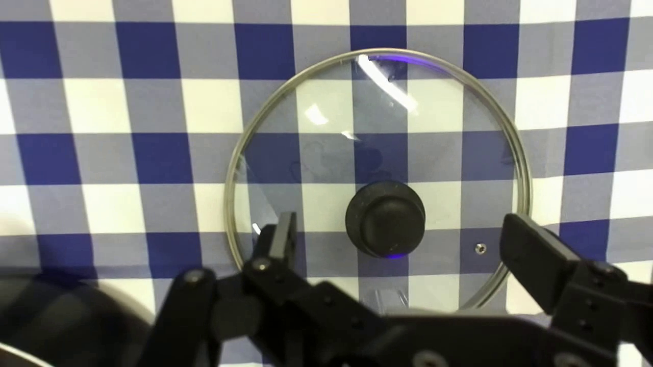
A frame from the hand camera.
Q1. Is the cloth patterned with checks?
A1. Yes, it is checkered

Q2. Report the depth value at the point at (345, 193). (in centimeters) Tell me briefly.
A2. 30.9 centimeters, roughly.

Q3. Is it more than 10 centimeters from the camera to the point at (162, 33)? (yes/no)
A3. Yes.

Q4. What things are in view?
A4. Glass lid, checkered cloth, black gripper, dark object in the lower-left corner

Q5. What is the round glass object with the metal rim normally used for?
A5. Covering a pot or pan

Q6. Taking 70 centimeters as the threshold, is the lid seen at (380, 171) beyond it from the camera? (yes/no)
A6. No.

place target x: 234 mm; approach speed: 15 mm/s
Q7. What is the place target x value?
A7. The place target x value is 234 mm.

